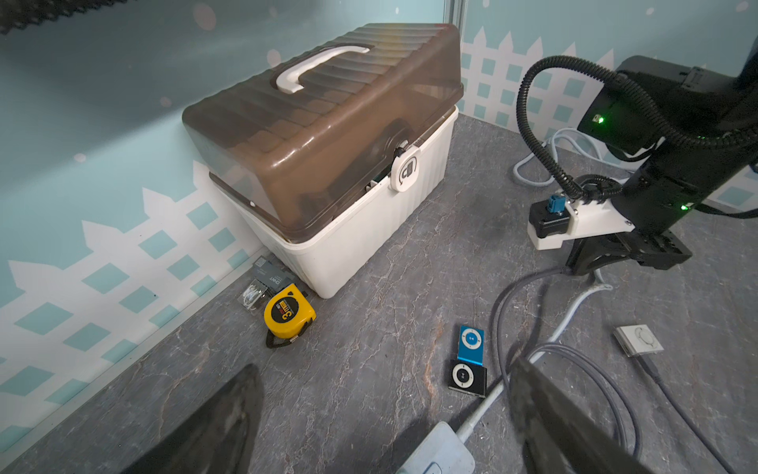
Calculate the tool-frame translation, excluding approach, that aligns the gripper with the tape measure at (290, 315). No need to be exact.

Left 5 in, then down 6 in.

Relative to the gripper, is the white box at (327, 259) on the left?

Yes.

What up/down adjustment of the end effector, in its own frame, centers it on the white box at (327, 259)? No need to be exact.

Down 3 in.

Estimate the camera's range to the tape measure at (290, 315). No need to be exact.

Around 13 in.

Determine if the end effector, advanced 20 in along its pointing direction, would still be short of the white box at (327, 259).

No.

